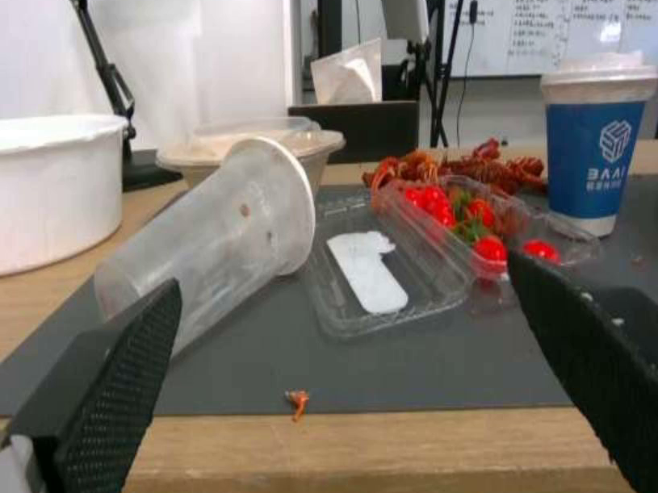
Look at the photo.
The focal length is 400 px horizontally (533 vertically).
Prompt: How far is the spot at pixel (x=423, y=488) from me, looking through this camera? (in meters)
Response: Roughly 0.172m.

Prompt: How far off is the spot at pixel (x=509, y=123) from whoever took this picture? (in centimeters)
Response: The spot at pixel (x=509, y=123) sits about 283.2cm away.

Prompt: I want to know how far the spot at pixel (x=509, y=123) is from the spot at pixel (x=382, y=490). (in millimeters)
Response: About 3030mm.

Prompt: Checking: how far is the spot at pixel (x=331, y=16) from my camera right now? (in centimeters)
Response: It's about 86.4cm away.

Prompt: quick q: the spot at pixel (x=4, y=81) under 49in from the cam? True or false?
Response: true

